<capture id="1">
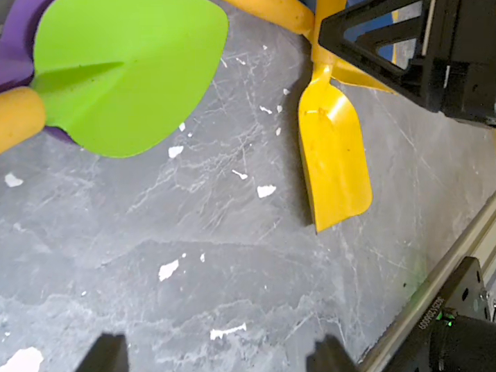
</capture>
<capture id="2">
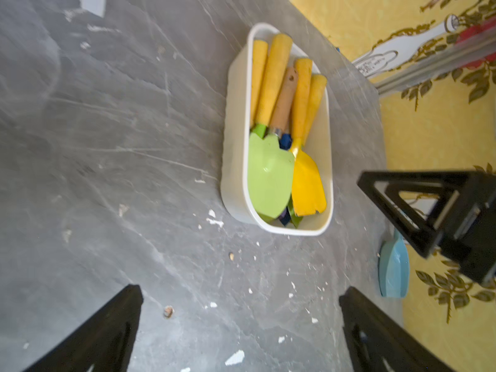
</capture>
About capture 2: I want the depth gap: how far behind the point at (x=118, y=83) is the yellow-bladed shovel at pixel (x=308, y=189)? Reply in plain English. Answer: The offset in depth of the yellow-bladed shovel at pixel (x=308, y=189) relative to the point at (x=118, y=83) is 100 mm.
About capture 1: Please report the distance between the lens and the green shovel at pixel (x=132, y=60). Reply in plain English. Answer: From where the picture was taken, the green shovel at pixel (x=132, y=60) is about 208 mm away.
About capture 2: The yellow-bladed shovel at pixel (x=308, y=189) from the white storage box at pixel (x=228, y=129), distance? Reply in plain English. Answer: In the real scene, the yellow-bladed shovel at pixel (x=308, y=189) and the white storage box at pixel (x=228, y=129) are separated by 135 mm, point to point.
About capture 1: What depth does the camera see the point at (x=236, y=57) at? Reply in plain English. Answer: Relative to the camera, the point at (x=236, y=57) sits at a depth of 266 mm.
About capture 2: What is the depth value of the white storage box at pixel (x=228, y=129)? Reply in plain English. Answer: In camera coordinates, the white storage box at pixel (x=228, y=129) has a depth of 256 mm.
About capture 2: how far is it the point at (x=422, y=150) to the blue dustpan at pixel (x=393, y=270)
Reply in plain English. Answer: The actual distance between the point at (x=422, y=150) and the blue dustpan at pixel (x=393, y=270) is close to 355 mm.
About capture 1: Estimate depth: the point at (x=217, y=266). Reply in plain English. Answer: Seen from the camera, the point at (x=217, y=266) lies at a depth of 258 mm.
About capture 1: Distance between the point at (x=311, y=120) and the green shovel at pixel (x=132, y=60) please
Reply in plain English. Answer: The real-world distance between the point at (x=311, y=120) and the green shovel at pixel (x=132, y=60) is approximately 136 mm.
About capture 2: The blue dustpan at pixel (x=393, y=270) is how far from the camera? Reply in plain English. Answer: The image puts the blue dustpan at pixel (x=393, y=270) at a depth of 553 mm.
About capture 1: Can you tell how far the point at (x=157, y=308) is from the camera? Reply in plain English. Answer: The image puts the point at (x=157, y=308) at a depth of 231 mm.
